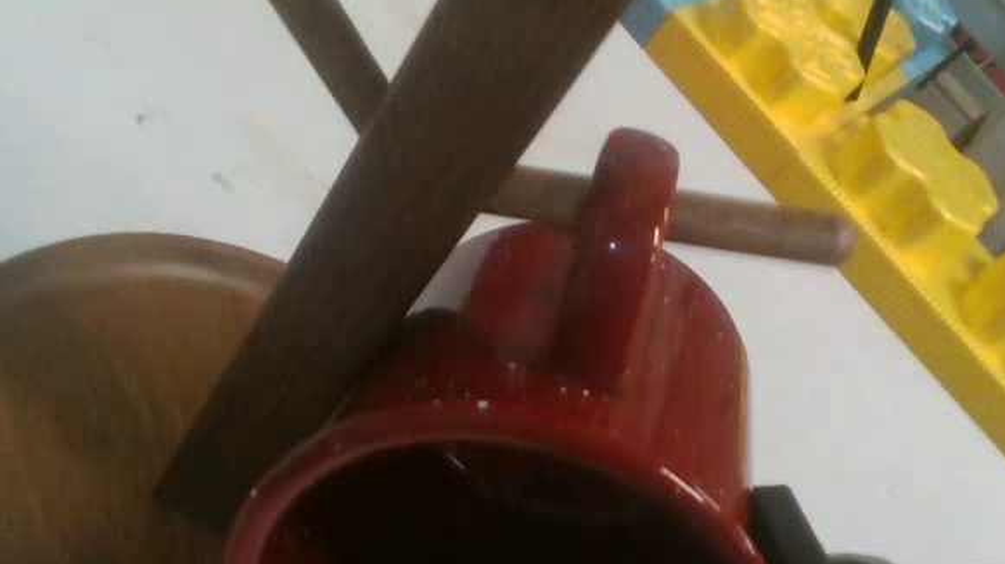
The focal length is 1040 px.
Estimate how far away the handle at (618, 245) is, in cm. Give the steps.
Real span ≈ 4.0 cm
Edges: (590, 386), (642, 132)
Apparent span = √((642 − 590)² + (386 − 132)²) = 259 px
Distance = focal length × real span ÷ apparent span = 1040 × 4.0 ÷ 259 = 16.1 cm
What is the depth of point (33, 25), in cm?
32.7
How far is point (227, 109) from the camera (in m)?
0.35
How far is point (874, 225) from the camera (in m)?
0.80
